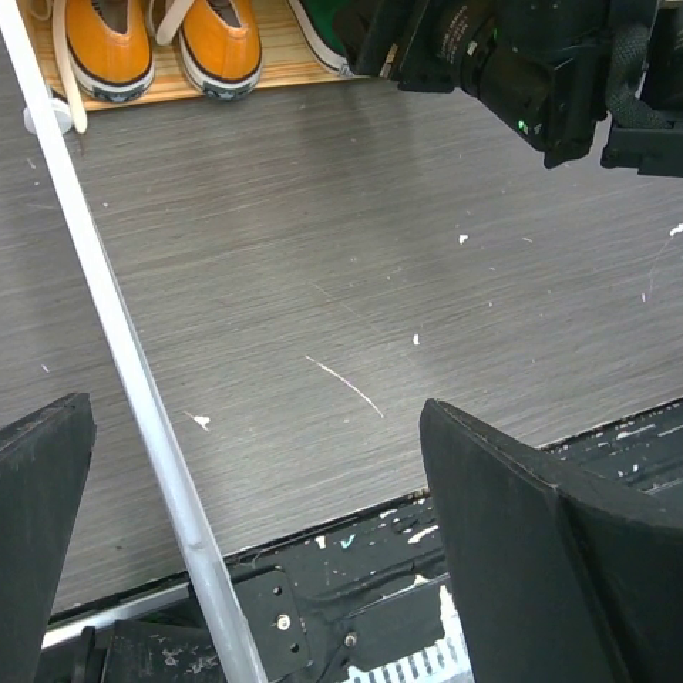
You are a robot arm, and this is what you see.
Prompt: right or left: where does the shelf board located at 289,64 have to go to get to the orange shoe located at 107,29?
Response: Left

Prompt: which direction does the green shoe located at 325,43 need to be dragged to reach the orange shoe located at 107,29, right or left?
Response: Left

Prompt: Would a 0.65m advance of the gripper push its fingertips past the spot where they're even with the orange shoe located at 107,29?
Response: Yes

